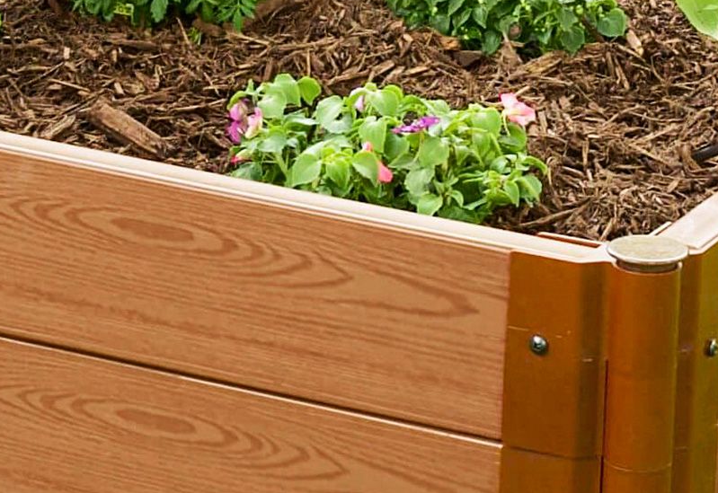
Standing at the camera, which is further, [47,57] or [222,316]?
[47,57]

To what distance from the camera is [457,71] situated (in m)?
5.87

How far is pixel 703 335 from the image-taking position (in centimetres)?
455

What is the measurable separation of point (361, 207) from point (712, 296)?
1.44 ft

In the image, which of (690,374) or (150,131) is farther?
(150,131)

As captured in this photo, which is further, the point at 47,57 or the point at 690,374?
the point at 47,57

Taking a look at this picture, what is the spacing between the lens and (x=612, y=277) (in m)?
4.44

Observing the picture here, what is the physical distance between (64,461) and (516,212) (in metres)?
0.70

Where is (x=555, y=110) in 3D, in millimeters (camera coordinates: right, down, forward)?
(291, -202, 5687)

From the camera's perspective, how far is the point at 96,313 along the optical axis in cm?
495

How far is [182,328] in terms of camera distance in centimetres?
488

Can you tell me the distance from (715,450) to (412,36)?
4.68 ft

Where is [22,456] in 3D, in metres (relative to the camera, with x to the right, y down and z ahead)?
(-0.45, 0.28, 5.19)

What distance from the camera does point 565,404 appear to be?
453 centimetres

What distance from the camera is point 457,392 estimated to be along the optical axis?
465 centimetres

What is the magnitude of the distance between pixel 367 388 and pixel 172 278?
0.29 meters

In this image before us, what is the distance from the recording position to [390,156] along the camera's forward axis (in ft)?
16.6

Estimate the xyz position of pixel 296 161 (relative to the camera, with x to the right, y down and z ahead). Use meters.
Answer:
(-0.08, -0.11, 5.02)

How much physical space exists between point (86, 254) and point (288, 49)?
112cm

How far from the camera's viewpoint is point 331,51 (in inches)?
235

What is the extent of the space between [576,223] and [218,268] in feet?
2.08
